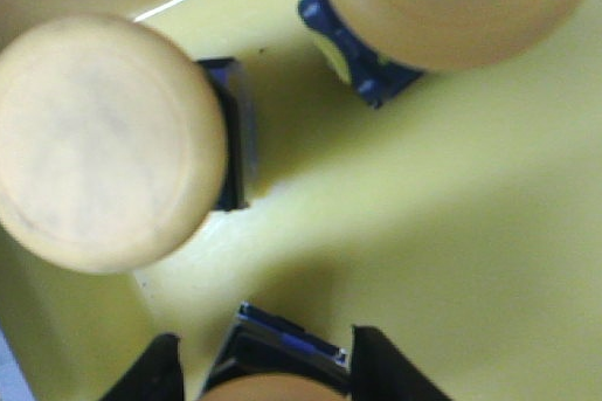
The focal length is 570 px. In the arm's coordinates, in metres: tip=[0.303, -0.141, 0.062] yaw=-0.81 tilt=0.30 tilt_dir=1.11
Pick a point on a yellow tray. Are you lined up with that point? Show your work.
Yellow tray: pixel (499, 255)
Spot straight below the gripper: (277, 377)
Gap right in the image ≈ 0.057 m
Gap up in the image ≈ 0.018 m
Image right, in the arm's axes = (cos(yaw), sin(yaw)) = (cos(-0.81), sin(-0.81)) = (0.689, -0.724)
Image up, in the arm's axes = (-sin(yaw), cos(yaw)) = (0.724, 0.689)
Move = gap right · image right + gap up · image up = 0.057 · (0.689, -0.724) + 0.018 · (0.724, 0.689) = (0.052, -0.029) m
Goal = tip + move = (0.303, -0.141) + (0.052, -0.029) = (0.355, -0.170) m
Length of the move = √(0.052² + (-0.029)²) = 0.060 m
Lined up (within 0.02 m)? 0.060 ≥ 0.02, so no
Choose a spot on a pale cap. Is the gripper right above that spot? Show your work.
Pale cap: pixel (98, 139)
Spot straight below the gripper: (277, 377)
Gap right in the image ≈ -0.022 m
Gap up in the image ≈ 0.047 m
Image right, in the arm's axes = (cos(yaw), sin(yaw)) = (cos(-0.81), sin(-0.81)) = (0.689, -0.724)
Image up, in the arm's axes = (-sin(yaw), cos(yaw)) = (0.724, 0.689)
Move = gap right · image right + gap up · image up = -0.022 · (0.689, -0.724) + 0.047 · (0.724, 0.689) = (0.019, 0.048) m
Goal = tip + move = (0.303, -0.141) + (0.019, 0.048) = (0.322, -0.093) m
Length of the move = √(0.019² + 0.048²) = 0.052 m
Lined up (within 0.02 m)? 0.052 ≥ 0.02, so no
